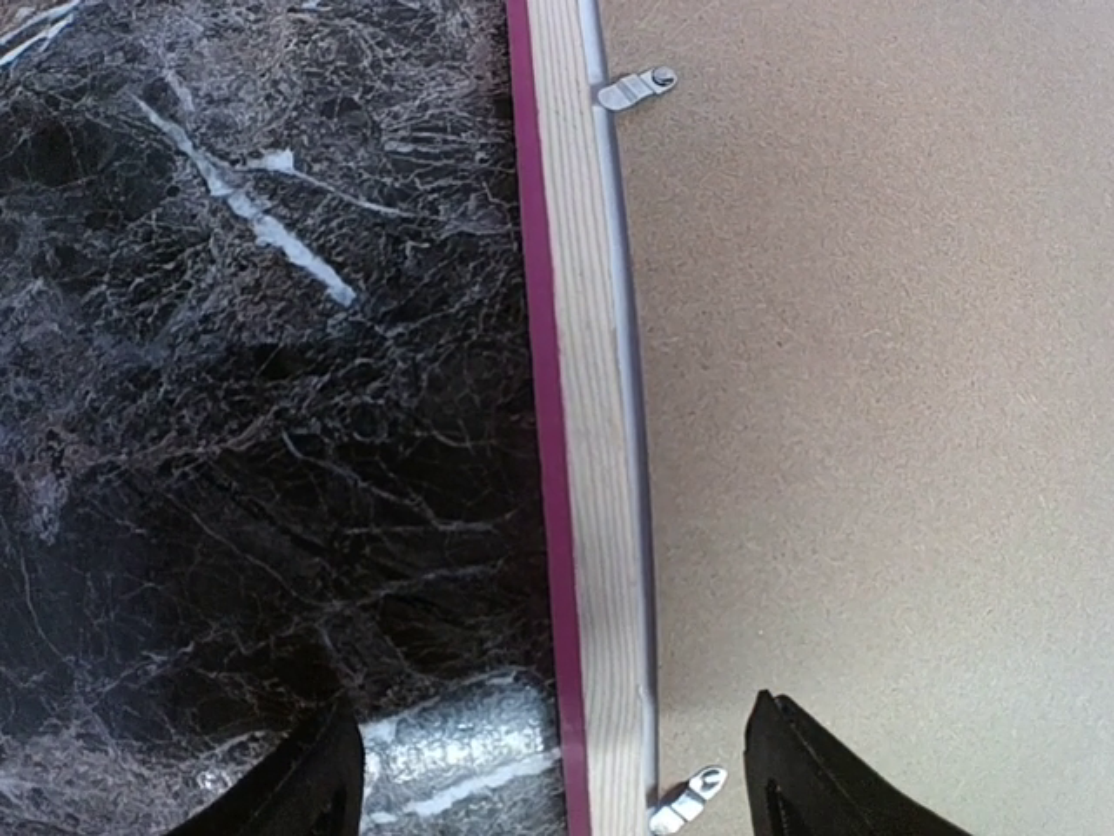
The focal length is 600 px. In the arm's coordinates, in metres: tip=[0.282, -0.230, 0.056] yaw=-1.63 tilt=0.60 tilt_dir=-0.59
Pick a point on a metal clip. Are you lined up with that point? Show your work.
Metal clip: pixel (629, 91)
Where the gripper would land if lowered vertically: (494, 664)
Gap right in the picture: about 0.034 m
Gap up in the picture: about 0.144 m
Picture right, in the arm's axes = (cos(yaw), sin(yaw)) = (cos(-1.63), sin(-1.63)) = (-0.059, -0.998)
Picture up, in the arm's axes = (-sin(yaw), cos(yaw)) = (0.998, -0.059)
Move = gap right * picture right + gap up * picture up = 0.034 * (-0.059, -0.998) + 0.144 * (0.998, -0.059) = (0.142, -0.042) m
Goal = tip + move = (0.282, -0.230) + (0.142, -0.042) = (0.424, -0.272) m
Length of the move = sqrt(0.142^2 + (-0.042)^2) = 0.148 m
Lined up (within 0.02 m)? 0.148 >= 0.02, so no
